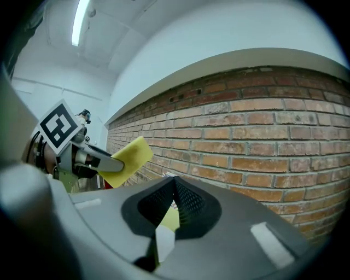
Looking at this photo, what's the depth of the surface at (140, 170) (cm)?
64.6 cm.
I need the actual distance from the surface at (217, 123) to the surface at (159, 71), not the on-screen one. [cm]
46.3 cm.
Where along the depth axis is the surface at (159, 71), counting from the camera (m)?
0.427 m.
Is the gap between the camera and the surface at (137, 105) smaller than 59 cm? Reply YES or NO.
NO.
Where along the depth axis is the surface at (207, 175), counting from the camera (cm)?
32.8 cm.
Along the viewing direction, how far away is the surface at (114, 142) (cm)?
128.3 cm.
